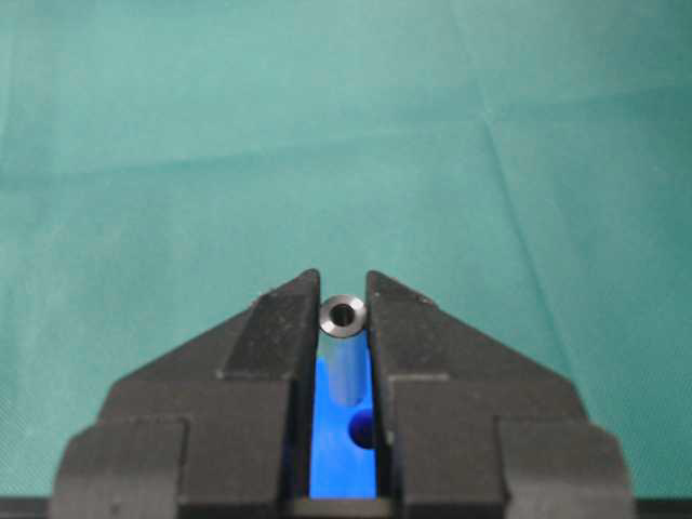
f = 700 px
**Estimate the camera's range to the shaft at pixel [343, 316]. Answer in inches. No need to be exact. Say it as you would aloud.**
six inches

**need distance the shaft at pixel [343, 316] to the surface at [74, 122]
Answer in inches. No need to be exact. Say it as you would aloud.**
ten inches

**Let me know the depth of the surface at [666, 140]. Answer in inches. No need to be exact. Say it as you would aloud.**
thirteen inches

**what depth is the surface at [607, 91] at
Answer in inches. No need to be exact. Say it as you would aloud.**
fourteen inches

